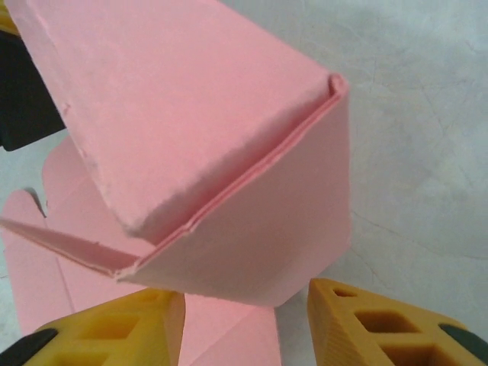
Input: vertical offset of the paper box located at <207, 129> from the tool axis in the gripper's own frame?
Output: 0.058 m up
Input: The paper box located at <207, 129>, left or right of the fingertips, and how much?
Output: 0.007 m to the left
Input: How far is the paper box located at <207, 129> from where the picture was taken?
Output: 0.051 m
